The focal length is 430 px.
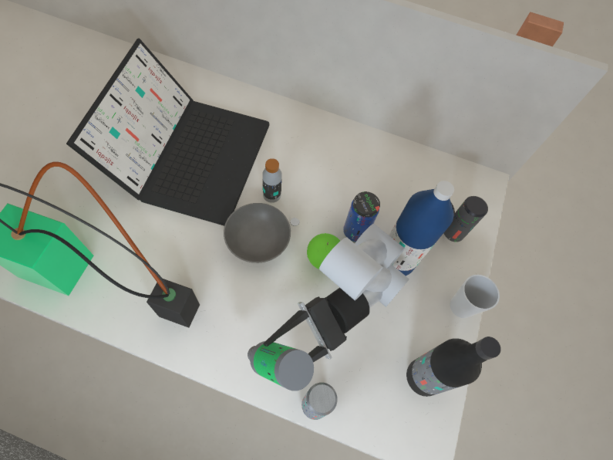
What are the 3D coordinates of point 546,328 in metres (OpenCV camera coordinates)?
(0.888, 0.364, 1.609)

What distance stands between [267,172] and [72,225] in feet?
1.51

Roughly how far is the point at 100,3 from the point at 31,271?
2.537 ft

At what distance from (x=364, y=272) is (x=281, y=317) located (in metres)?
0.32

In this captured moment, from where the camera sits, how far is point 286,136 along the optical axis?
1146mm

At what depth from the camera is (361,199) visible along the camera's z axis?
916mm

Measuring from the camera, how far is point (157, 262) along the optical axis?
0.96 m

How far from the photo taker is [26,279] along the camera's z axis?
2.995 feet

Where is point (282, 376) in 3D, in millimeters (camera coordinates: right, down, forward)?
(-35, 214, 636)

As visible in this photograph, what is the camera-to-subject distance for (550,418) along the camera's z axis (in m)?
1.47

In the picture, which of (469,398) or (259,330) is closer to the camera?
(259,330)

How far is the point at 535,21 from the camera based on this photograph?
2.07 meters

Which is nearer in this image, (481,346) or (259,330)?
(481,346)

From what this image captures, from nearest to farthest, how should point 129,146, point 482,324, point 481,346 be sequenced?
point 481,346, point 129,146, point 482,324

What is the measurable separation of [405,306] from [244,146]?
21.84 inches

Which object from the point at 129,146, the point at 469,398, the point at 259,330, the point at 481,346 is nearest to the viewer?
the point at 481,346

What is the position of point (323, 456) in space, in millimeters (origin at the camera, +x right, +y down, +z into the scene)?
(53, 710, 1365)

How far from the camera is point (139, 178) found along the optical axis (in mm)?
1016

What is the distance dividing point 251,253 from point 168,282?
212 mm

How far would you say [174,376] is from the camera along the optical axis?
4.714 ft

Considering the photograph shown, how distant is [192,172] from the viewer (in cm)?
105.9

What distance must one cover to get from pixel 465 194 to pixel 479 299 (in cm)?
29.2

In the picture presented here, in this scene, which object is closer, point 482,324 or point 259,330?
point 259,330
